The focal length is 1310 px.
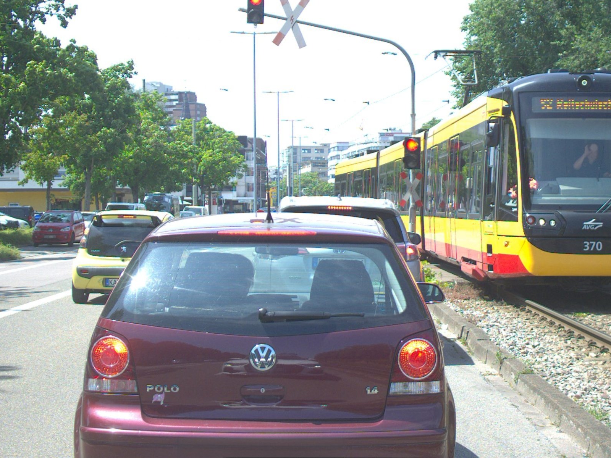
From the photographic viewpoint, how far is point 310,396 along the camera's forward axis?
5.17 metres

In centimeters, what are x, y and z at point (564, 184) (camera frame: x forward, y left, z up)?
(2006, -398, 67)

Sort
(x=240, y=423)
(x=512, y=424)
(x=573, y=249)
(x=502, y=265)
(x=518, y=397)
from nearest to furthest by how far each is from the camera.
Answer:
(x=240, y=423) → (x=512, y=424) → (x=518, y=397) → (x=573, y=249) → (x=502, y=265)

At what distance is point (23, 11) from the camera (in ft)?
167

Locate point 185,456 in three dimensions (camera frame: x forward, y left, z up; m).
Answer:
(5.10, 0.47, -0.88)

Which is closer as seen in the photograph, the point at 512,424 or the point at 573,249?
the point at 512,424

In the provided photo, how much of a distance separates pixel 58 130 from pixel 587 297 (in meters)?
44.1

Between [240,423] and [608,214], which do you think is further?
[608,214]

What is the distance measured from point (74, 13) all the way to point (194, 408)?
4886 cm

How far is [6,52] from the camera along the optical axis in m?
50.8

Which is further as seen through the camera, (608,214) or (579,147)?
(579,147)

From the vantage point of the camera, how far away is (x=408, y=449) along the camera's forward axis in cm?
516

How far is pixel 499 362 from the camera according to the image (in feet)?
42.8

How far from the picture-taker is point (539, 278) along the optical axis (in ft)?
67.9

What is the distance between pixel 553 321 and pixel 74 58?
3993 centimetres

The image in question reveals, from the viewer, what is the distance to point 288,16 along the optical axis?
98.1 ft

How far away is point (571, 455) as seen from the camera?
27.7 feet

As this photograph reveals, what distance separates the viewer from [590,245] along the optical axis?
19327 mm

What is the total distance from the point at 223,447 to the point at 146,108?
69087 millimetres

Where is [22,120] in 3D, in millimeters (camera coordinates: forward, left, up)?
(50211, 10815, 4125)

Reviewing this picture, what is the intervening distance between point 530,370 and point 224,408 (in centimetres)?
683

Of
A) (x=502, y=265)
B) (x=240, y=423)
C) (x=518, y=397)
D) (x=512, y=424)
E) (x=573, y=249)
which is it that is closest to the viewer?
(x=240, y=423)

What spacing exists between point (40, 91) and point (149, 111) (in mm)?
25395
